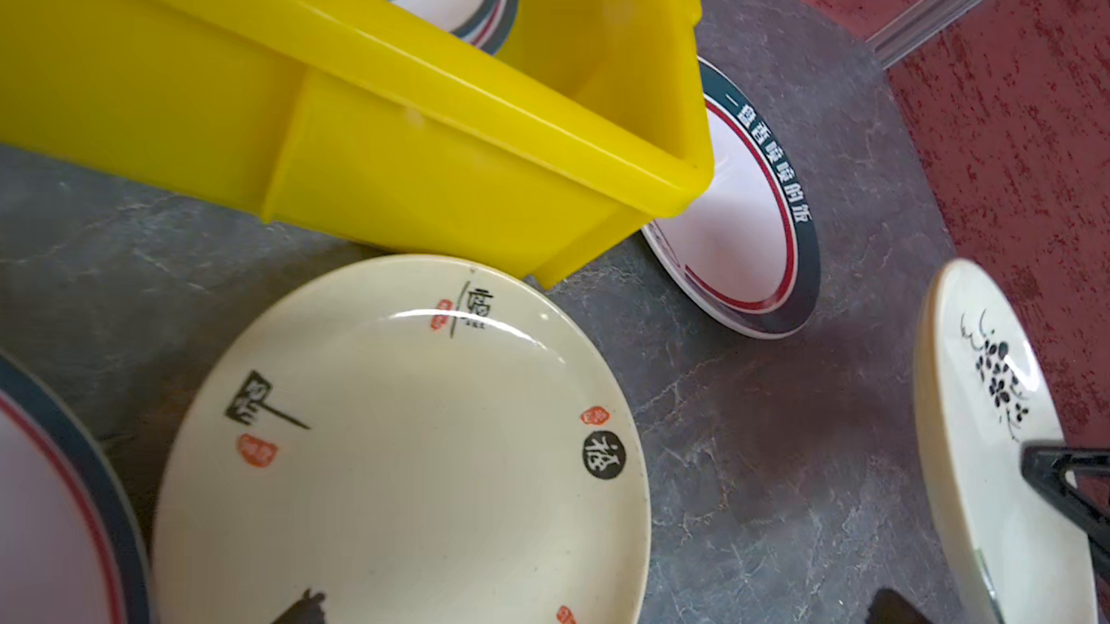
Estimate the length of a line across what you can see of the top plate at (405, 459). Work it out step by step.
Physical span ≈ 15.1 cm
Edge pixels: (156, 528), (649, 528)
Span in pixels = 649 - 156 = 493 px
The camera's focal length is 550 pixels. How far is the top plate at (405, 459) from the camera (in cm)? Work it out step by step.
Depth = focal length * physical span / span in pixels = 550 * 15.1 / 493 = 16.8 cm
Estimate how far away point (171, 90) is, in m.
0.12
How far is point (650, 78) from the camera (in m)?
0.18
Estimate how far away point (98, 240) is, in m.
0.15
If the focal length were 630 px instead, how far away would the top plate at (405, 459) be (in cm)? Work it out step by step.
Depth = focal length * physical span / span in pixels = 630 * 15.1 / 493 = 19.3 cm
